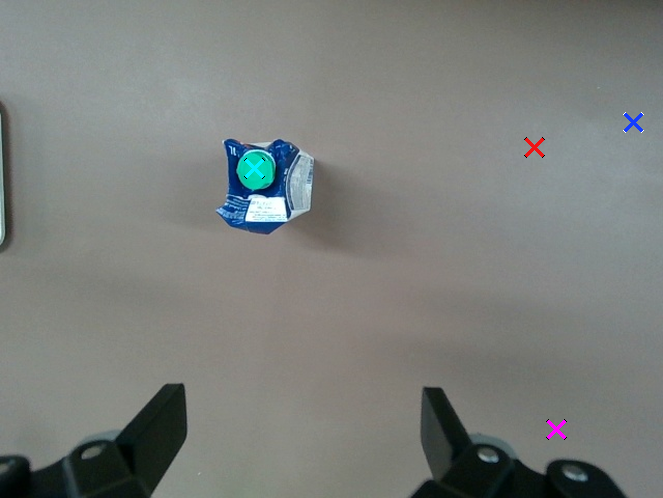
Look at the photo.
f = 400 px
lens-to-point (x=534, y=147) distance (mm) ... 514
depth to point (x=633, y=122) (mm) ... 504
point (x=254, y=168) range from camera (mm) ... 337
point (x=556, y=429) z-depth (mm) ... 583
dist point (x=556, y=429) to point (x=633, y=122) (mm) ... 434
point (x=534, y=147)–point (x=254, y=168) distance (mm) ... 376
